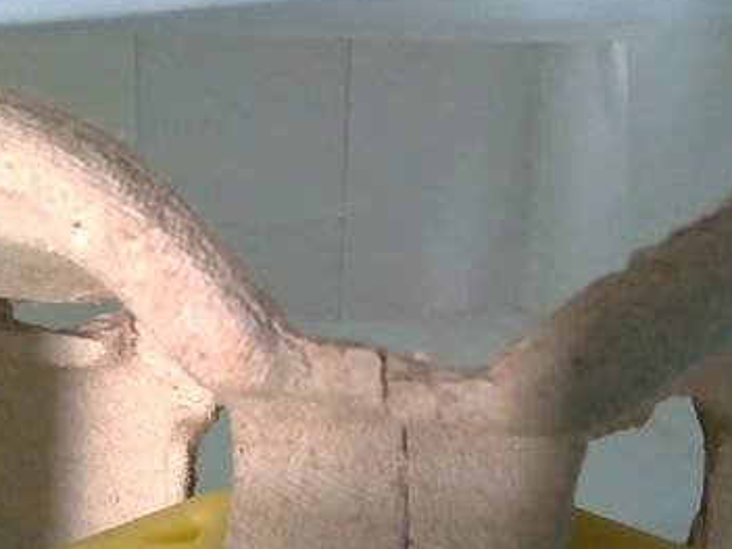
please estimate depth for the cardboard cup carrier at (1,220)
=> Somewhere near 7 centimetres.
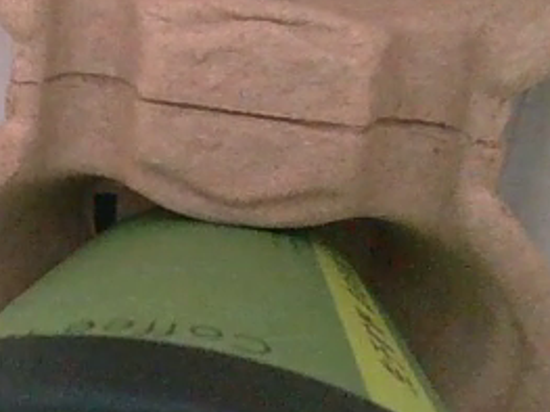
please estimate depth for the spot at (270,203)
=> Somewhere near 14 centimetres.
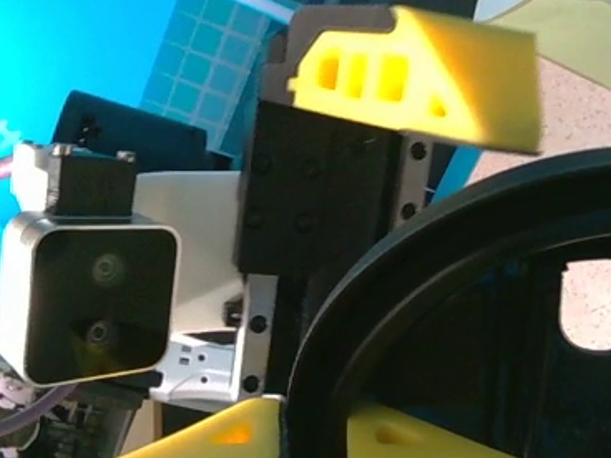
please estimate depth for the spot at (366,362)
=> Somewhere near 8 centimetres.
